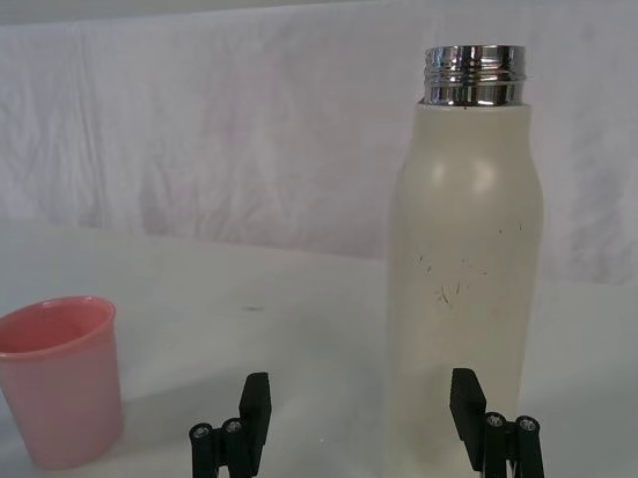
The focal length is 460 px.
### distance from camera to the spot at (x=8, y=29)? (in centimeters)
74.9 centimeters.

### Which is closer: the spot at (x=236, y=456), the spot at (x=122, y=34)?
the spot at (x=236, y=456)

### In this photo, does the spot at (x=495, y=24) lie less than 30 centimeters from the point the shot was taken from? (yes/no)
no

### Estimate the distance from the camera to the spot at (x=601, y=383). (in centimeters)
The depth is 32.1 centimeters.

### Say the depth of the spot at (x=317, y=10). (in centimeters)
Looks like 56.7 centimeters.

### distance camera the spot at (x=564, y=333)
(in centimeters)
It's roughly 38.8 centimeters from the lens.

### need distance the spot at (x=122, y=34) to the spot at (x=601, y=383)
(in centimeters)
73.4 centimeters or so.

